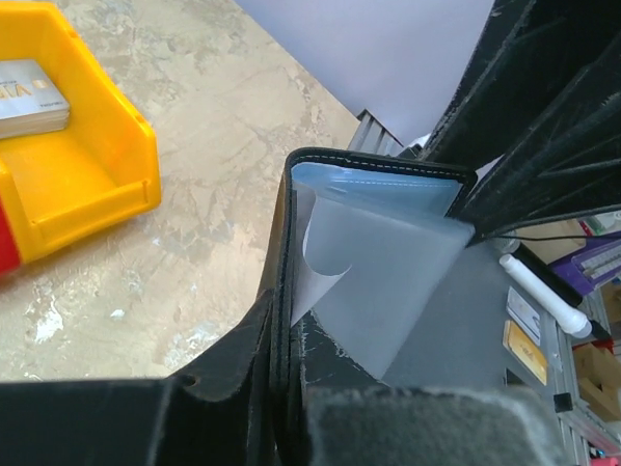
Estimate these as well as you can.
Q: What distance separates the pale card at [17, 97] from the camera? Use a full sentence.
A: The depth of the pale card at [17, 97] is 0.324 m.
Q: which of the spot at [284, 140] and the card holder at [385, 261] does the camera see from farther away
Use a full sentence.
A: Checking the spot at [284, 140] against the card holder at [385, 261], the farther from the camera turns out to be the spot at [284, 140].
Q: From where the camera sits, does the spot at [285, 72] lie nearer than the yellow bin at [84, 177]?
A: No
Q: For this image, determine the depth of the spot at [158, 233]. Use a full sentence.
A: The depth of the spot at [158, 233] is 0.376 m.
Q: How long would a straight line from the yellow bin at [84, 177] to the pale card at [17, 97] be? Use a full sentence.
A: The 3D distance between the yellow bin at [84, 177] and the pale card at [17, 97] comes to 0.079 m.
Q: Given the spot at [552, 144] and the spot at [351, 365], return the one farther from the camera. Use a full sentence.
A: Between the spot at [351, 365] and the spot at [552, 144], the one that lies farther from the camera is the spot at [552, 144].
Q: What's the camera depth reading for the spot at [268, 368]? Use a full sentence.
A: The spot at [268, 368] is at a depth of 0.083 m.
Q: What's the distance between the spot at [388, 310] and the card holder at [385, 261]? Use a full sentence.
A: From the spot at [388, 310] to the card holder at [385, 261] it is 0.021 m.
